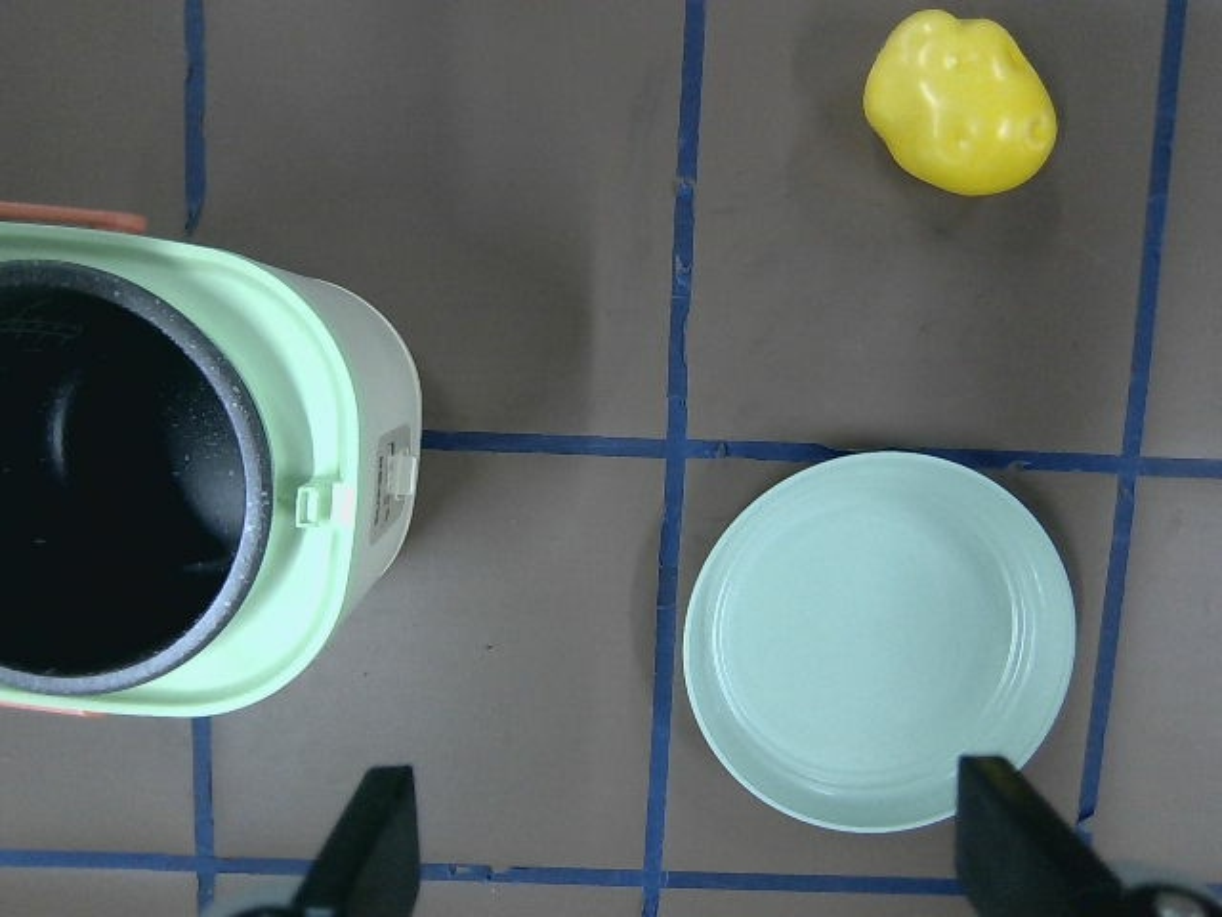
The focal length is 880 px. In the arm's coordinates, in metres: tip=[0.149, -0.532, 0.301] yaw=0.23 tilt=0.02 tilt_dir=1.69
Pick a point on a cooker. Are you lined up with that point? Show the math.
Cooker: at (306, 572)
Going straight down, the gripper lands at: (639, 528)
Gap right in the picture ≈ -0.116 m
Gap up in the picture ≈ 0.013 m (as if seen from straight overhead; perspective puts the point's pixel below the landing spot)
Picture right, in the arm's axes = (cos(yaw), sin(yaw)) = (cos(0.23), sin(0.23)) = (0.974, 0.228)
Picture up, in the arm's axes = (-sin(yaw), cos(yaw)) = (-0.228, 0.974)
Move = gap right · picture right + gap up · picture up = -0.116 · (0.974, 0.228) + 0.013 · (-0.228, 0.974) = (-0.116, -0.014) m
Goal = tip + move = (0.149, -0.532) + (-0.116, -0.014) = (0.033, -0.546) m
Length of the move = √((-0.116)² + (-0.014)²) = 0.117 m
Lined up (within 0.02 m)? 0.117 ≥ 0.02, so no
